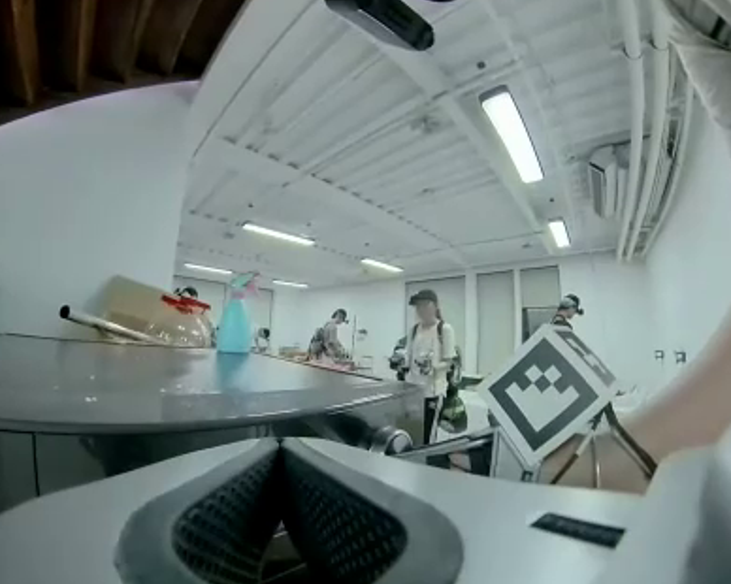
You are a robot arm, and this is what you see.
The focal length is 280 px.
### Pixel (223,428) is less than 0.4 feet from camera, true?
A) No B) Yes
A) No

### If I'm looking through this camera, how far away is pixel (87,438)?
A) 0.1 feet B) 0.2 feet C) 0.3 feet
C) 0.3 feet

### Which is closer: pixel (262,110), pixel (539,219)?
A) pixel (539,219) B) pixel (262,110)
B) pixel (262,110)

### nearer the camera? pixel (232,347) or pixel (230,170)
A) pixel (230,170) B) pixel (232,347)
B) pixel (232,347)

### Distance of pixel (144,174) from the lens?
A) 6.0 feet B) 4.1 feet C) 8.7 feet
B) 4.1 feet

